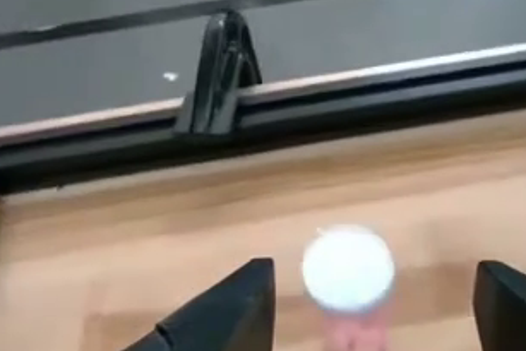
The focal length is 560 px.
Estimate the white cap's real width, not how big it looks in the image.
=> 2.5 cm
Work out how far the black metal frame rail at (470, 64) is from the white cap at (348, 290).
=> 15.5 cm
Which has more distance from the camera: the black metal frame rail or the white cap?
=> The black metal frame rail
